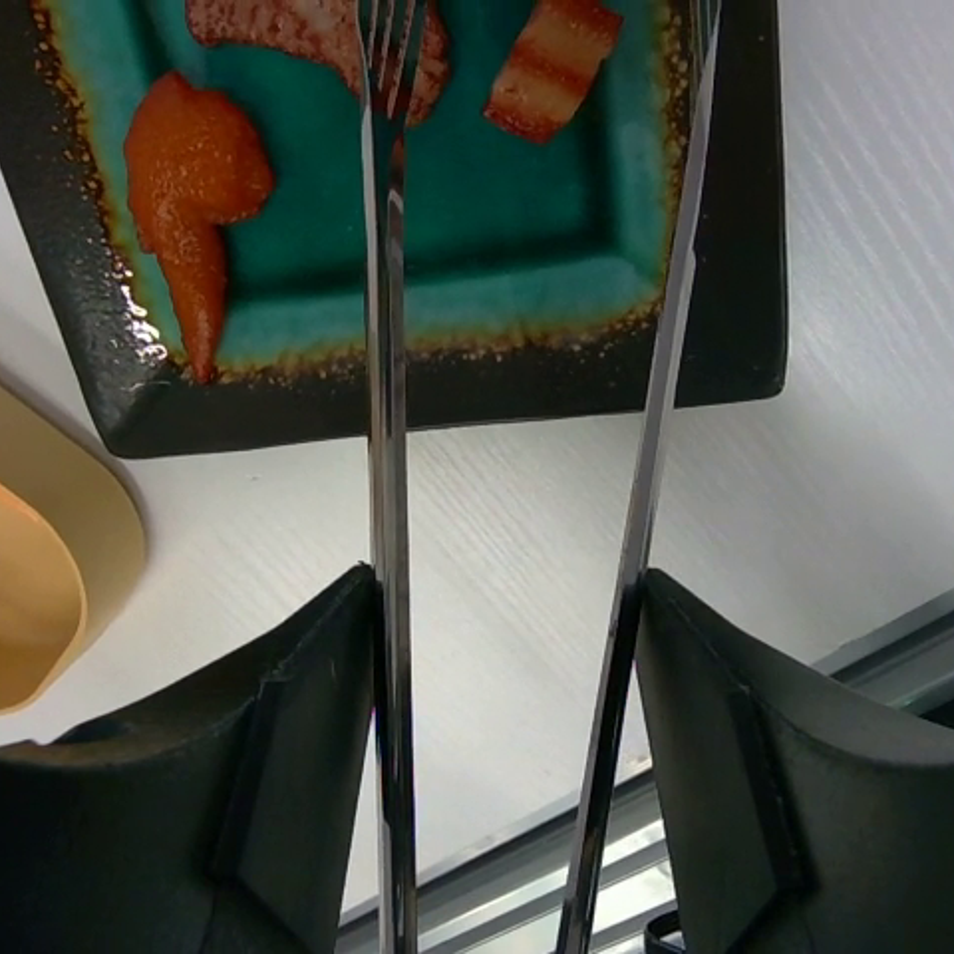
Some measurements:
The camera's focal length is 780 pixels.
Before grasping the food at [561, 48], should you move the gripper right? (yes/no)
Yes
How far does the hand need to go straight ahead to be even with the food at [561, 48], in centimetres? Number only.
11
